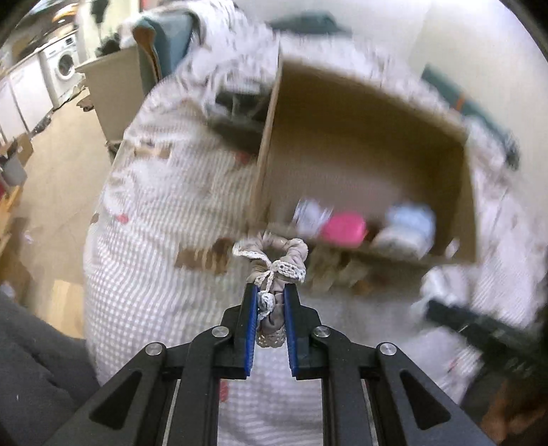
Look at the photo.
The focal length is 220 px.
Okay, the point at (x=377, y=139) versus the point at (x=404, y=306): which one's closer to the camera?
the point at (x=404, y=306)
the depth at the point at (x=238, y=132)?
309 millimeters
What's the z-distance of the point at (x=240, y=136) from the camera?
313 millimeters
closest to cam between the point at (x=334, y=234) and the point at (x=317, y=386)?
the point at (x=317, y=386)
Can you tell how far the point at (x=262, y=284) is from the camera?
125 millimeters
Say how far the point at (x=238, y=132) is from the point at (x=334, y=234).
204 millimeters
